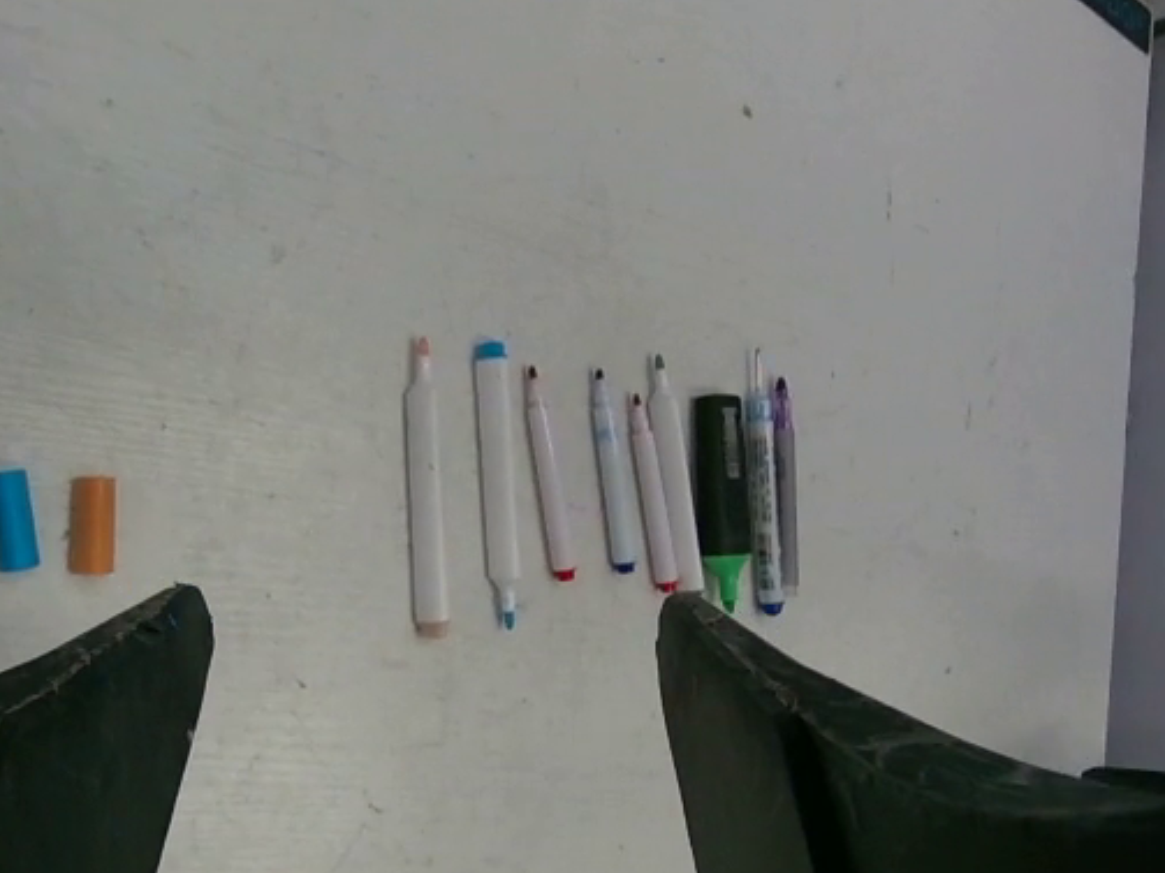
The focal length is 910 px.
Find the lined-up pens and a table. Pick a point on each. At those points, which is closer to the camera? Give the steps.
Lined-up pens: at (496, 480), depth ≈ 35.5 cm
Table: at (202, 179), depth ≈ 30.4 cm
Compare the depths: 30.4 < 35.5
Closer: table
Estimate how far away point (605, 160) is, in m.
0.39
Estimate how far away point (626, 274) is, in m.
0.40
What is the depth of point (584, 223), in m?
0.39
